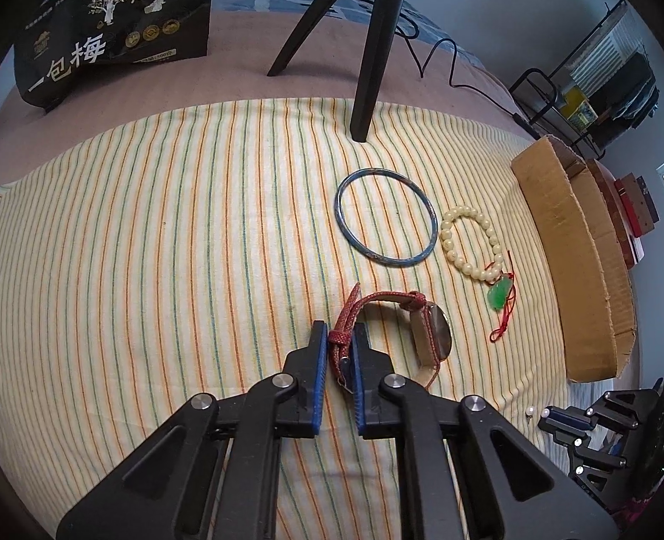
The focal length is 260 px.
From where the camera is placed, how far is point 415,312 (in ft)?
0.415

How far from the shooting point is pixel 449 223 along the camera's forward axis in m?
0.165

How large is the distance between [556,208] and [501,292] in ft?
0.379

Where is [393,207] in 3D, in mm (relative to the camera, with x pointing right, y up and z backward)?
(39, 40, -160)

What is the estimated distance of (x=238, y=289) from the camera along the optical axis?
0.119 meters

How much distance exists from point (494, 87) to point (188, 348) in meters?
0.594

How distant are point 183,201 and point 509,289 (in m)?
0.223

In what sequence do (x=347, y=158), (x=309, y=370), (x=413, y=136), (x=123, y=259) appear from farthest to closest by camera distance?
1. (x=413, y=136)
2. (x=347, y=158)
3. (x=123, y=259)
4. (x=309, y=370)

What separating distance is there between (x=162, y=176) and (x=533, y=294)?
11.34 inches

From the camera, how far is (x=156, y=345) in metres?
0.099

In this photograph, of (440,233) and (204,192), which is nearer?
(204,192)

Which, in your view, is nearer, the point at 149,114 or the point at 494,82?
the point at 149,114

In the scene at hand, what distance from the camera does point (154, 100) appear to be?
14.1 cm

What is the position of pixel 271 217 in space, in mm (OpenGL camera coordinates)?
(-32, 28, -135)

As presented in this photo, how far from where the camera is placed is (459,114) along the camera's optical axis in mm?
242

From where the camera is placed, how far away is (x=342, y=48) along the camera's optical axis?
23.0 centimetres

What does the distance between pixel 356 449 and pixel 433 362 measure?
0.058m

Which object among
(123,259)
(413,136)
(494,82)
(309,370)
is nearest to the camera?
(309,370)

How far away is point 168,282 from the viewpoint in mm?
109

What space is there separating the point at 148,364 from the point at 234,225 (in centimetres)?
8.3

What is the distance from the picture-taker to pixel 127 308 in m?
0.099

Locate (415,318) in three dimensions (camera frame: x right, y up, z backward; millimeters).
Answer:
(42, -25, -126)
